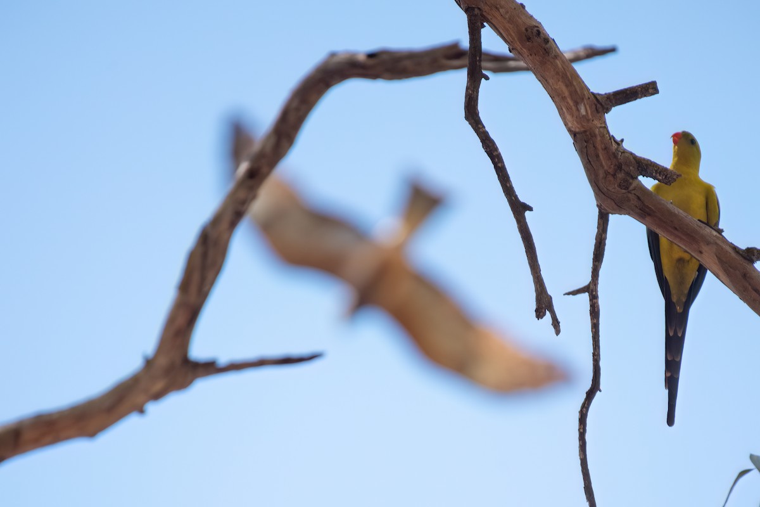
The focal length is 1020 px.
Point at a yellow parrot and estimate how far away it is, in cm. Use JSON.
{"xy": [676, 258], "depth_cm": 147.3}
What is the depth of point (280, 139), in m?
1.076
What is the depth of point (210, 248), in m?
0.988
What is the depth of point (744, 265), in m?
1.111
